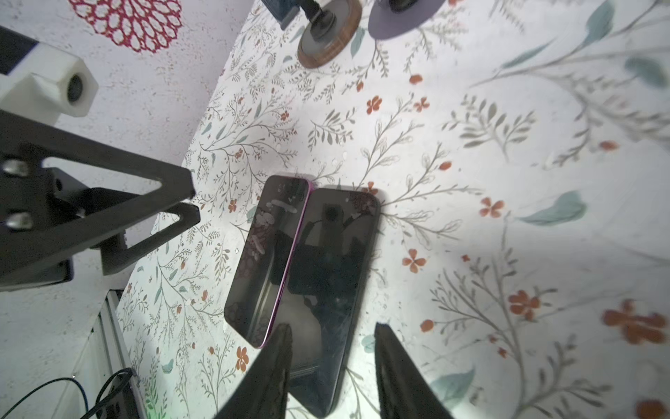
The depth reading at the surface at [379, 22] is 0.243 m.
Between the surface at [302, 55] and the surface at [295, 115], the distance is 0.079 m.
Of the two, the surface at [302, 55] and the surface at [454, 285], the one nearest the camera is the surface at [454, 285].
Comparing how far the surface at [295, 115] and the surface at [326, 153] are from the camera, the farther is the surface at [295, 115].
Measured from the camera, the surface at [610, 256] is 0.106 m away.
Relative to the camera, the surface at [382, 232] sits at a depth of 0.173 m.
